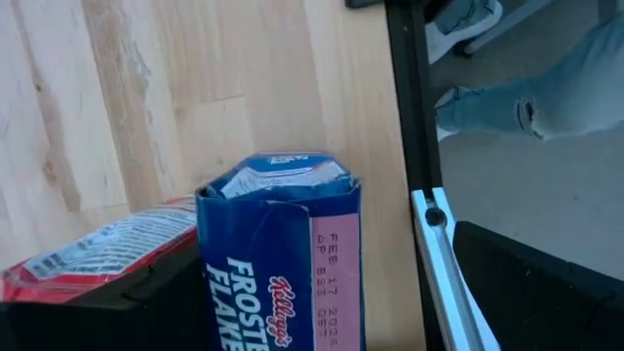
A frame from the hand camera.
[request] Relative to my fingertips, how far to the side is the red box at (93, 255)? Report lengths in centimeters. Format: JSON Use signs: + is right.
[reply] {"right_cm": -9}
